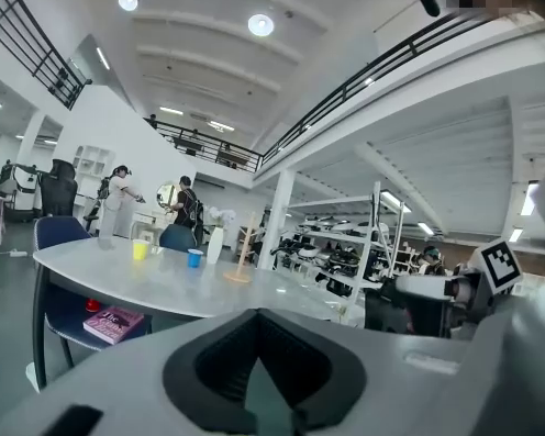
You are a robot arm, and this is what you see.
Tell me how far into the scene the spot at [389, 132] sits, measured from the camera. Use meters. 1.80m.
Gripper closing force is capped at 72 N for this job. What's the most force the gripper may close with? 72 N
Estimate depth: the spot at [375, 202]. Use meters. 1.47m.
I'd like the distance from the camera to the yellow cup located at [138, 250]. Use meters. 0.55m.
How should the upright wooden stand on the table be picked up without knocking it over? Grip its vertical post gently and lift it straight up, keeping it upright.
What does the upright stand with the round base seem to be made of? It looks like it's made of light-coloured wood.
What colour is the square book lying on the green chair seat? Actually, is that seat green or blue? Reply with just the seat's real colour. Blue
